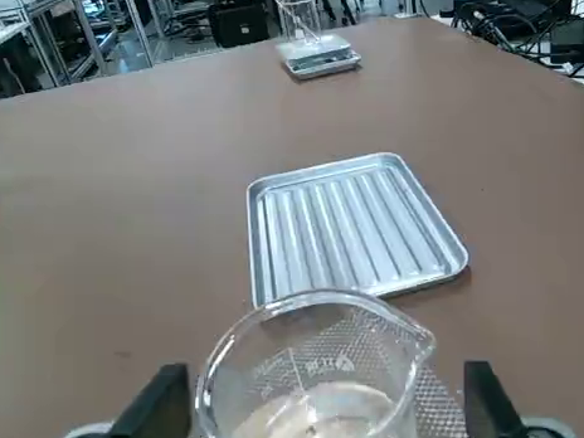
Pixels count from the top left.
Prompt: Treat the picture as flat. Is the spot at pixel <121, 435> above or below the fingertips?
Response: below

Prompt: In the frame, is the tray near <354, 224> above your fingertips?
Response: yes

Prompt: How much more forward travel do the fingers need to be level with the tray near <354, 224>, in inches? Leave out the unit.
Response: 14.3

